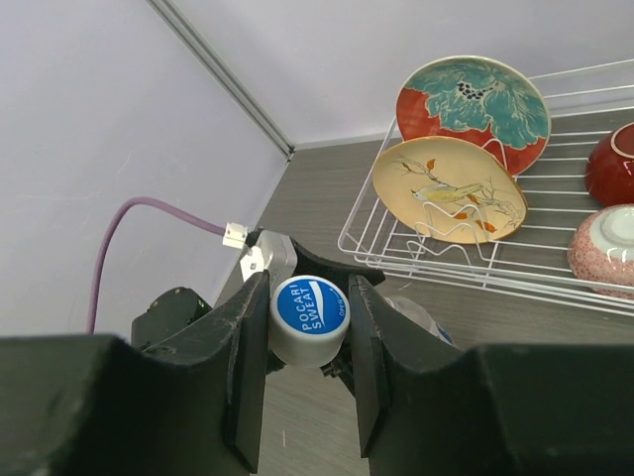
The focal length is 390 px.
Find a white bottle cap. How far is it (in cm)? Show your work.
Location: (309, 324)
Opposite edges: (309, 276), (309, 367)
Size in pixels = 367 - 276 = 91 px
Real size ~ 3.1 cm
Depth = focal length * real size / size in pixels = 390 * 3.1 / 91 = 13.3 cm
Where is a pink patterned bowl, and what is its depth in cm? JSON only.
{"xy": [601, 247], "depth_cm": 40.9}
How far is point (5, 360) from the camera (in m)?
0.03
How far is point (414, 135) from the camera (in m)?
0.62
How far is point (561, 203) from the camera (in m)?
0.53
